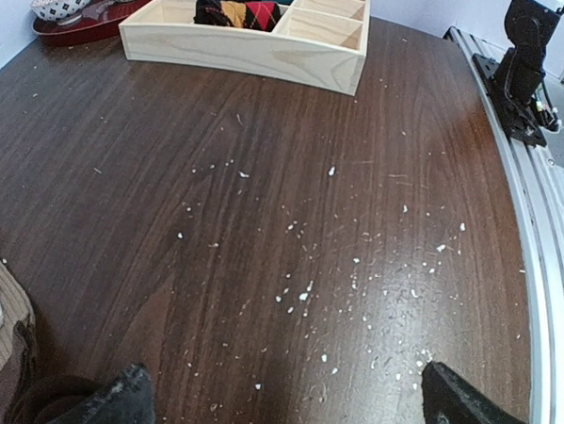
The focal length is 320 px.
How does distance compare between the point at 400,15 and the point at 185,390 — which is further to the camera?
the point at 400,15

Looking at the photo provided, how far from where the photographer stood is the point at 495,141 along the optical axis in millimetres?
295

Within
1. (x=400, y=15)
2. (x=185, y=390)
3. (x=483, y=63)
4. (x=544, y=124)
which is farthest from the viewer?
(x=400, y=15)

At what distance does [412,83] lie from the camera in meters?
0.33

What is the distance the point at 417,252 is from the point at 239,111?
19.2 centimetres

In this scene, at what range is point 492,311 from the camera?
19.0 cm

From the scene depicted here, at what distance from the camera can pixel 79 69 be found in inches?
12.35

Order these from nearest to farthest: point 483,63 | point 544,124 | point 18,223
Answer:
point 18,223, point 544,124, point 483,63

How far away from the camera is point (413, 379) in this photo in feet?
0.54

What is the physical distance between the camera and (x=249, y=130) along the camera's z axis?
0.26 m

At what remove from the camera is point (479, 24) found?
1.487ft

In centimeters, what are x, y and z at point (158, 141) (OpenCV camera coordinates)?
(-10.4, -6.0, 25.0)

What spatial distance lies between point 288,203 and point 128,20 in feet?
0.91

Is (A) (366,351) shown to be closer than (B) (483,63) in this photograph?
Yes

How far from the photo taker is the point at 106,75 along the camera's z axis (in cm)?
30.4

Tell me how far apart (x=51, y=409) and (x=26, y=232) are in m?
0.14

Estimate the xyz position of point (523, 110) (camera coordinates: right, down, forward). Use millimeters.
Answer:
(311, -134, 313)

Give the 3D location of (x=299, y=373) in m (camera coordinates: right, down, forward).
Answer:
(0.010, 0.092, 0.165)

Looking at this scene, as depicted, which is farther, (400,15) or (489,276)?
(400,15)

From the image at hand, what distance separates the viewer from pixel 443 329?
18.2 centimetres

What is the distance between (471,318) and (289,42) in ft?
0.92

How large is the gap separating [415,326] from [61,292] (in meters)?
0.24

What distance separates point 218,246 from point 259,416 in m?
0.11
